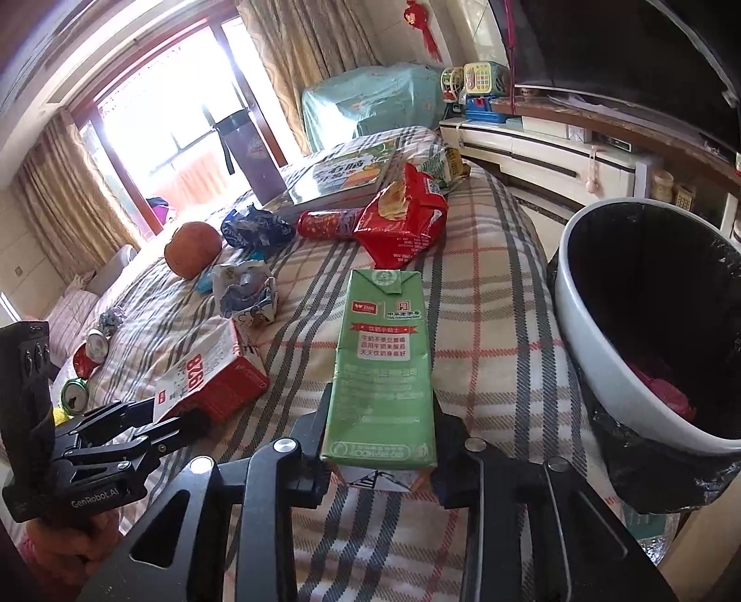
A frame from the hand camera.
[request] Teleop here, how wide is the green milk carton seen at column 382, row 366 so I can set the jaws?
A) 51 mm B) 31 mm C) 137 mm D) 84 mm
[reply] B) 31 mm
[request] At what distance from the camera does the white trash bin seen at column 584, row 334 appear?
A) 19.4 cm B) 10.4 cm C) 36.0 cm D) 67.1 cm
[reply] B) 10.4 cm
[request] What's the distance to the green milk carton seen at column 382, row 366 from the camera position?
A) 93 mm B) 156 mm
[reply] A) 93 mm
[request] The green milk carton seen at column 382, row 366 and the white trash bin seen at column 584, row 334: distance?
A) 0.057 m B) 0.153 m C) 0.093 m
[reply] C) 0.093 m
